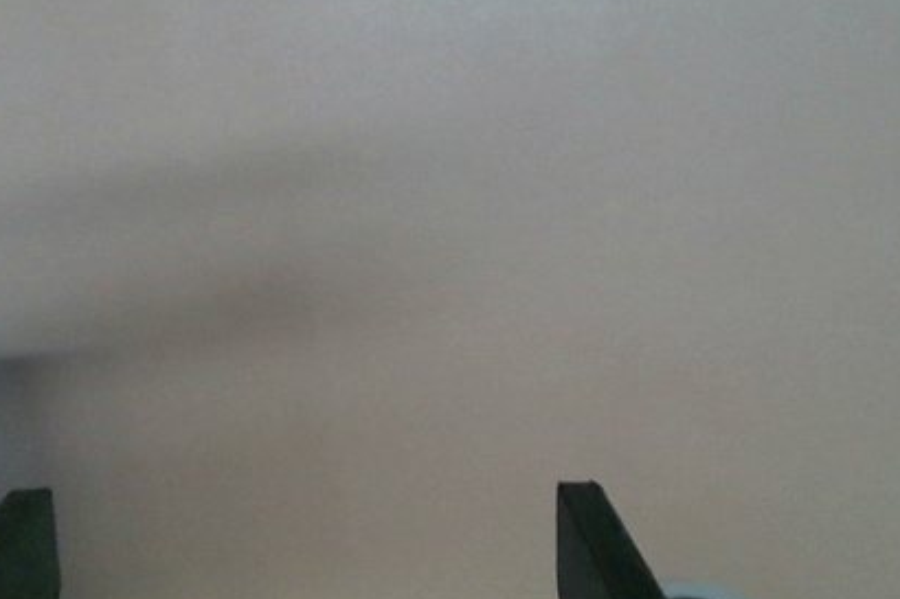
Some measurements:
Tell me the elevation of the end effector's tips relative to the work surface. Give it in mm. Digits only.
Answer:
444
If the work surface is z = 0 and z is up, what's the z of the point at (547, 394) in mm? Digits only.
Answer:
0
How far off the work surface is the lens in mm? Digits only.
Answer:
593
